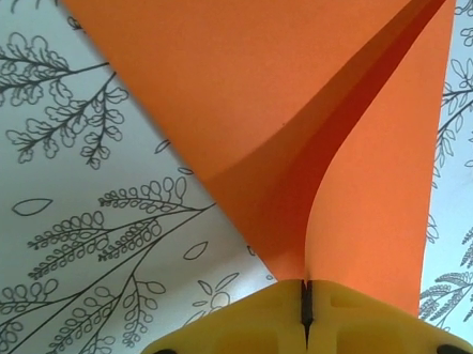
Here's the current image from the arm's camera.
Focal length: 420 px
pre-approach TCP alignment for the paper at pixel (275, 51) (meters) = 0.01 to the left, 0.05 up
